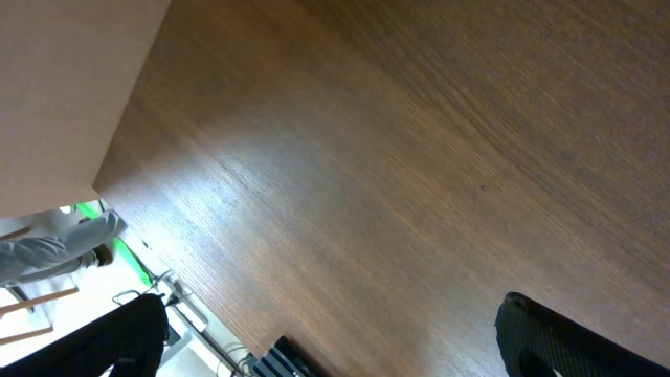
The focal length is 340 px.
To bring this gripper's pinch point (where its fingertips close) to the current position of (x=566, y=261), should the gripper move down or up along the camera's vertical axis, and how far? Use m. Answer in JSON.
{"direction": "down", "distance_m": 0.031}

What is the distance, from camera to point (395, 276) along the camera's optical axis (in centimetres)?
36.3

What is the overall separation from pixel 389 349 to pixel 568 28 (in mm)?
352

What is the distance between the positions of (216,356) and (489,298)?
5.471 ft

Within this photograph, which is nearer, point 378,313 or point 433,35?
point 433,35

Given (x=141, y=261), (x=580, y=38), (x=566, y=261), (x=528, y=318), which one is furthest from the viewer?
(x=141, y=261)

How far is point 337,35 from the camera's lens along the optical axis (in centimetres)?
33.6

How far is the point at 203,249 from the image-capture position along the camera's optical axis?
45.3cm

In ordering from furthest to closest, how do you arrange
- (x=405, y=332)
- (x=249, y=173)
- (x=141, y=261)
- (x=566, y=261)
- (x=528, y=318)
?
(x=141, y=261)
(x=249, y=173)
(x=405, y=332)
(x=566, y=261)
(x=528, y=318)

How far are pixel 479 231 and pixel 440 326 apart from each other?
111 millimetres

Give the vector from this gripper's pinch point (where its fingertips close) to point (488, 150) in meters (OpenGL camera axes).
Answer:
(0.139, 0.069, -0.213)

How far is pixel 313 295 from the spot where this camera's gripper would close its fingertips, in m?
0.323

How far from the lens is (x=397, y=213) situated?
0.349m

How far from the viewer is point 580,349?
6.5 centimetres

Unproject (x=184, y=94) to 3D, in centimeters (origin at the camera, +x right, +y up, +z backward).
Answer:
(-18.6, 11.7, -41.6)

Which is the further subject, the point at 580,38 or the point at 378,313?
the point at 378,313

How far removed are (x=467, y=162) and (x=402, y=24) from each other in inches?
5.58

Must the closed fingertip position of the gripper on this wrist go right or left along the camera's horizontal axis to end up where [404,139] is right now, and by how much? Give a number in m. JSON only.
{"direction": "right", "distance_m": 0.068}

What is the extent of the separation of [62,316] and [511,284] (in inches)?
101.52

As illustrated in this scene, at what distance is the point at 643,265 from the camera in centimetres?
28.2

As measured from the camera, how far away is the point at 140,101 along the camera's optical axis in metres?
0.443

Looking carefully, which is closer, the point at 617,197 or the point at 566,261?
the point at 617,197

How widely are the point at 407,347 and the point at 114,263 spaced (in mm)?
1873

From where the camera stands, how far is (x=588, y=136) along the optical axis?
0.915ft

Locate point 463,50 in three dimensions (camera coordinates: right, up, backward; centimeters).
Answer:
(11.3, 12.3, -30.0)

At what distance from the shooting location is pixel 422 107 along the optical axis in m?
0.321

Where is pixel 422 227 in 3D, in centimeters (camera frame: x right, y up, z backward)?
(8.7, -3.8, -34.3)
